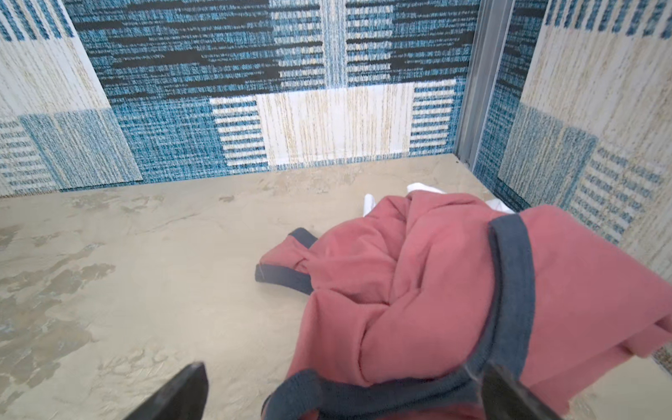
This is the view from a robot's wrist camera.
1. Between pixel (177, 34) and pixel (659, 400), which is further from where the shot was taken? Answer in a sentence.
Pixel (177, 34) is the farther one.
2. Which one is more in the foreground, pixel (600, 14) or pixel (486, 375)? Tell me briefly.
Pixel (486, 375), by the look of it.
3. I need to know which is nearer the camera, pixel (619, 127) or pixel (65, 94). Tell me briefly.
pixel (619, 127)
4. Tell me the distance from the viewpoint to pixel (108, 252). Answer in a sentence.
Its depth is about 13.3 inches.
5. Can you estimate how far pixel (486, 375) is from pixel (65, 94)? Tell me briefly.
About 23.1 inches apart.
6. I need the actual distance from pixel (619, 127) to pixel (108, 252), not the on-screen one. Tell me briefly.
Estimated: 21.9 inches.
